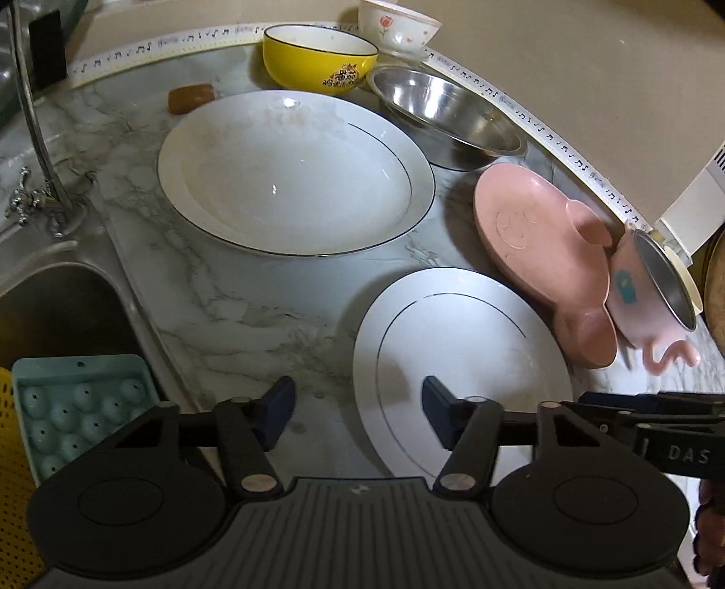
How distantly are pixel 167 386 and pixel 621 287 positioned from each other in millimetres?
368

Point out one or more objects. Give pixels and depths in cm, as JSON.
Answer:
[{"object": "marble counter", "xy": [226, 290], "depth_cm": 18.7}, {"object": "flat white plate", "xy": [457, 363], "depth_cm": 19.7}]

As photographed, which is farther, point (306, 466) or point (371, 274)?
point (371, 274)

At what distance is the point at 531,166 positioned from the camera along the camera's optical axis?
36.9 cm

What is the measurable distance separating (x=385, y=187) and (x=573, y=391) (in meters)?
0.22

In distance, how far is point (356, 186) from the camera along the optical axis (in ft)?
0.88

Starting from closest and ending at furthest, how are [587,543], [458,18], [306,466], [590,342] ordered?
[587,543] < [306,466] < [590,342] < [458,18]

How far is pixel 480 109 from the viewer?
13.88 inches

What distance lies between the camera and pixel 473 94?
35.0 cm

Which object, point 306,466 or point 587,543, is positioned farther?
point 306,466

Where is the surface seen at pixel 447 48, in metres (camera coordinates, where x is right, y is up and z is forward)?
(0.123, 0.357, 0.368)

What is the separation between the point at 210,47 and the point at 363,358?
36.1cm

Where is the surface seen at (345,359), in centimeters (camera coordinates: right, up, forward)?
(-0.7, -3.1, 18.6)

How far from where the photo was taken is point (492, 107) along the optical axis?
1.149ft

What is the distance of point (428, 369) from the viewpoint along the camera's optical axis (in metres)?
0.19

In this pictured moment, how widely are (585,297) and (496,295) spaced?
0.11m

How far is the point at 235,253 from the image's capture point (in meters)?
0.20

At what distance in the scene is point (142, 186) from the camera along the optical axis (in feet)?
0.69
